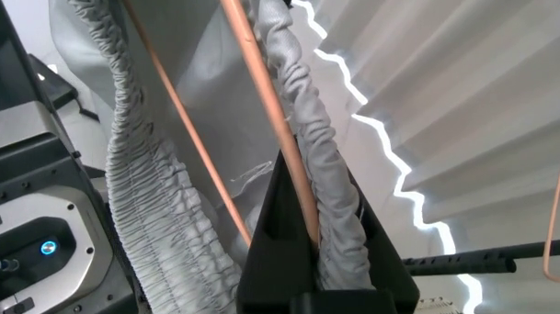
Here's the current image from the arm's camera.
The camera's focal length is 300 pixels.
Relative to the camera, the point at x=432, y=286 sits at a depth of 49 in.
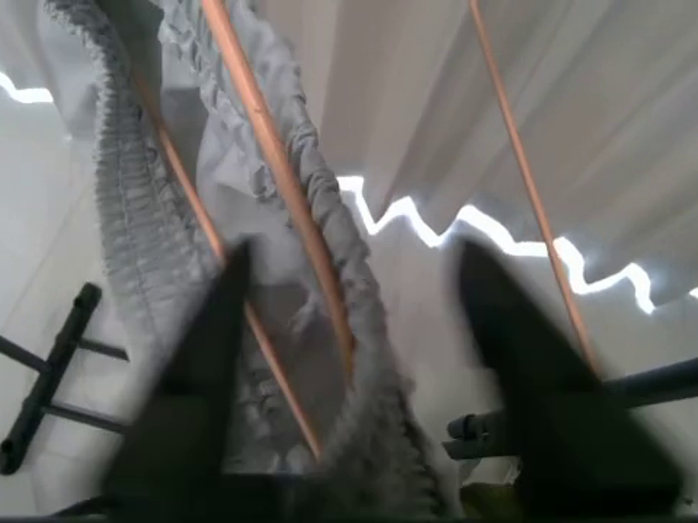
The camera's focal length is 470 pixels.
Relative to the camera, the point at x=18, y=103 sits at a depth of 47 in.
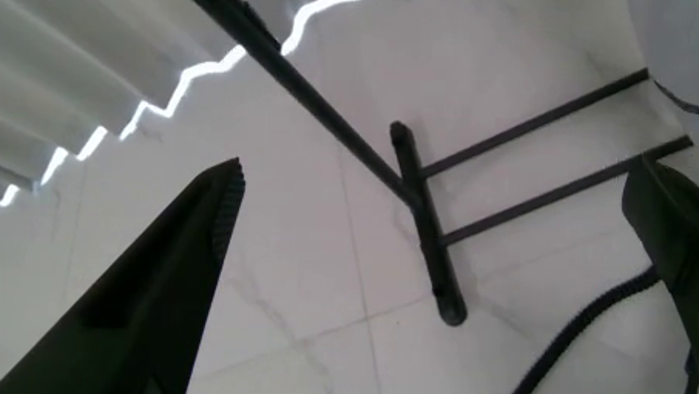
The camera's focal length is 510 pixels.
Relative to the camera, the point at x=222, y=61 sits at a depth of 54 in.
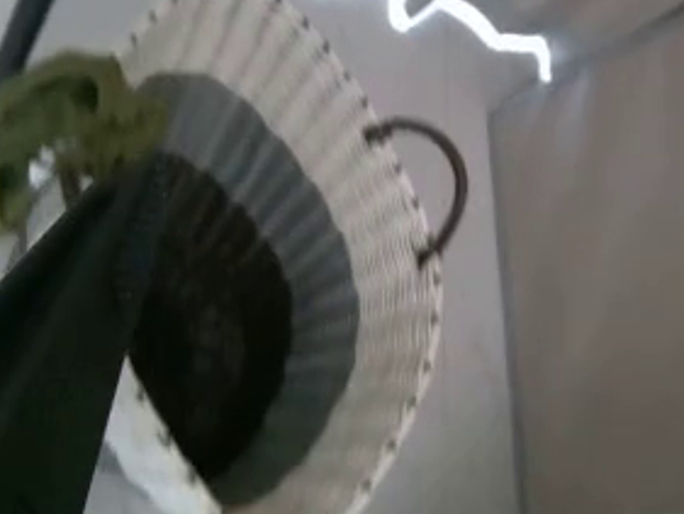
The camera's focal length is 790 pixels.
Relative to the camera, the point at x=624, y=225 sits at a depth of 50 in.
